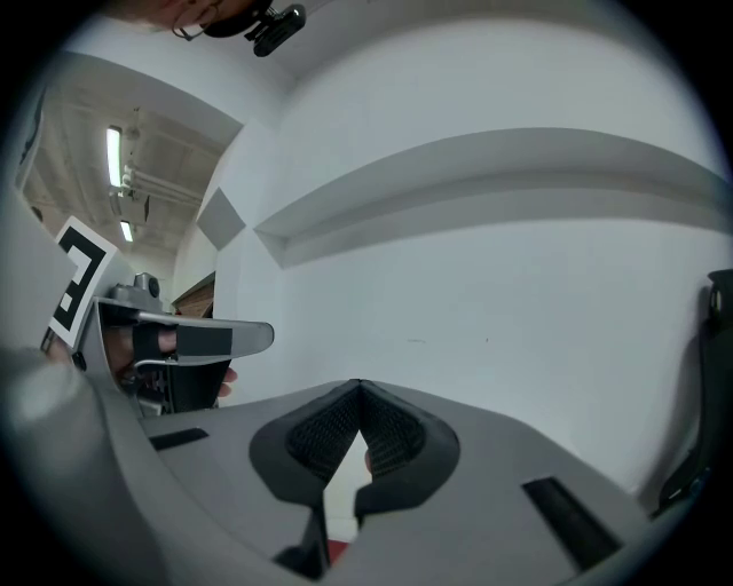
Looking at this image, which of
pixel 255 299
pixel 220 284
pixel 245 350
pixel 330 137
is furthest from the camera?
pixel 220 284

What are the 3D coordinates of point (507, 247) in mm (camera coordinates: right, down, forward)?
(346, -112, 347)

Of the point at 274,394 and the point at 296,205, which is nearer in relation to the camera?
the point at 296,205

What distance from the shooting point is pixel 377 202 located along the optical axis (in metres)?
0.536

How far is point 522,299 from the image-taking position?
32.2 centimetres

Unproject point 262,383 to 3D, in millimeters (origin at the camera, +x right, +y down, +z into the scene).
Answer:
(-425, 372, 601)

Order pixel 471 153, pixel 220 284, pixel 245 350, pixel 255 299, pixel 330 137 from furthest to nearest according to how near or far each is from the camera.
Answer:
pixel 220 284 → pixel 255 299 → pixel 330 137 → pixel 471 153 → pixel 245 350

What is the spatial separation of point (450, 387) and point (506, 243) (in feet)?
1.264

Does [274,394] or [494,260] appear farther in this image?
[274,394]

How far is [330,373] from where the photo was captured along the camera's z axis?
21.80 inches

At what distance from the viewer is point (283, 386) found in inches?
26.09

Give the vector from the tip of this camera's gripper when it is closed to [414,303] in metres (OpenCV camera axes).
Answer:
(0.133, -0.025, 0.342)

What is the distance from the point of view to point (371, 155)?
0.372 meters

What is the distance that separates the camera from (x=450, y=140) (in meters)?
0.285

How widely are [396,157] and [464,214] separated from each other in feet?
0.751

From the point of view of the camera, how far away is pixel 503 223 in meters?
0.355

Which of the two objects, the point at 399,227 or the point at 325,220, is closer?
the point at 399,227

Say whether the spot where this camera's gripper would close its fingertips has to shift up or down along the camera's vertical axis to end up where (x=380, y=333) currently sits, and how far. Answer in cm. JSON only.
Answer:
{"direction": "down", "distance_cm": 6.2}

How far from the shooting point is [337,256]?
0.591 metres

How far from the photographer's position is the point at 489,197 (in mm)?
373

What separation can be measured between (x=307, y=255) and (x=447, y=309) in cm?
54.4

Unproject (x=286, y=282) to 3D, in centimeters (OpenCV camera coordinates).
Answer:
(-34.5, -4.9, 71.1)

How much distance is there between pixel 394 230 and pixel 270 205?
0.481 metres

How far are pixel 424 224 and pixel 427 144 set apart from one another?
207 millimetres

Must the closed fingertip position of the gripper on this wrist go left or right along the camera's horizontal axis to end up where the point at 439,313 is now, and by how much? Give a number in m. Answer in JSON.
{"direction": "right", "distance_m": 0.191}

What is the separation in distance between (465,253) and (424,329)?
0.221m

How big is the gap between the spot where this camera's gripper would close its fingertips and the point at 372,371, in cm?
41.5
